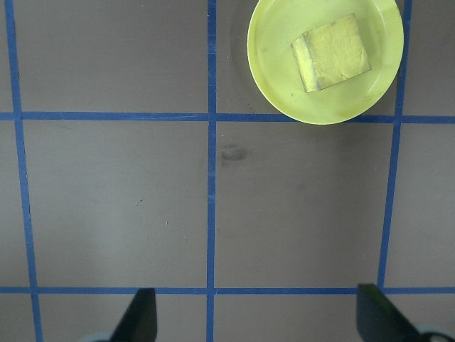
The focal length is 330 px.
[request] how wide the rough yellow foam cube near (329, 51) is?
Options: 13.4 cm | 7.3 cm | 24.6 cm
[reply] 7.3 cm
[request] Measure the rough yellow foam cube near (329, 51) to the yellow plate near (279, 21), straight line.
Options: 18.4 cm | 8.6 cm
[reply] 8.6 cm
